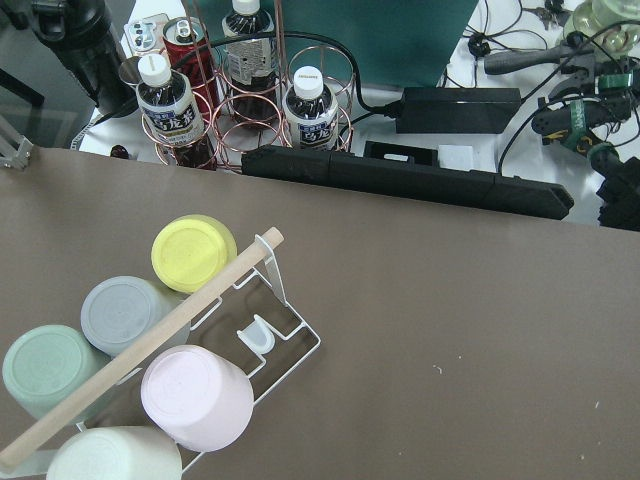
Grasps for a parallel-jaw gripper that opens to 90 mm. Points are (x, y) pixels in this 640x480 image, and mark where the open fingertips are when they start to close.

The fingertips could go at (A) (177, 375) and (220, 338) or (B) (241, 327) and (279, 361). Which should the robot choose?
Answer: B

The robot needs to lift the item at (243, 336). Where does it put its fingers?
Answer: [[241, 362], [281, 324]]

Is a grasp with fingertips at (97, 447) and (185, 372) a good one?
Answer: No

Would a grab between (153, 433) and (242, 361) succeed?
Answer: Yes

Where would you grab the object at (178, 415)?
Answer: [[142, 425], [244, 358]]

